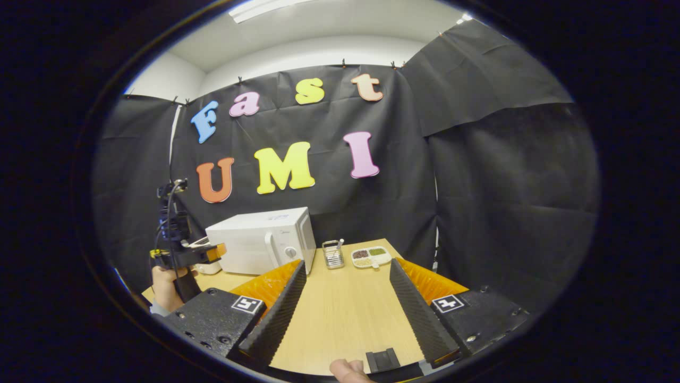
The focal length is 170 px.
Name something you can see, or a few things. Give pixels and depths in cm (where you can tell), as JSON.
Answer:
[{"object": "oven", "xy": [260, 240], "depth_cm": 53.3}, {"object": "food dish", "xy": [371, 257], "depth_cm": 65.4}, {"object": "strip light", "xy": [271, 8]}]

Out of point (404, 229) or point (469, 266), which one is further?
point (404, 229)

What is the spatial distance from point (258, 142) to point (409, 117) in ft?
3.202

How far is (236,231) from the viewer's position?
0.525 m

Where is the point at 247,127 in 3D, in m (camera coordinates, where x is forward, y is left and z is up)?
(0.893, 0.595, 0.493)

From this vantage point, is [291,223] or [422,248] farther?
[422,248]

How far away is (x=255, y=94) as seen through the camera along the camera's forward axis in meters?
0.870

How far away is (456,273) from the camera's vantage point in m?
0.774

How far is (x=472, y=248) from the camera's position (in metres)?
0.667

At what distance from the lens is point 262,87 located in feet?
2.840

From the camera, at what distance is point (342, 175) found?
3.077 feet

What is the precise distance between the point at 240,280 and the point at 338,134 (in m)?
0.980

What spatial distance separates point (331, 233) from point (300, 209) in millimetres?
271

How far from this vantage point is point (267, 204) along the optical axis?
36.49 inches

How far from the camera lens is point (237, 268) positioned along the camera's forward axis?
547 millimetres

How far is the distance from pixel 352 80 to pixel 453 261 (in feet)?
4.922

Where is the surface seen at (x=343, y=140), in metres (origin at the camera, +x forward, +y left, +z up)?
(0.939, -0.016, 0.361)

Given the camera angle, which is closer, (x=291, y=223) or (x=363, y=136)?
(x=291, y=223)
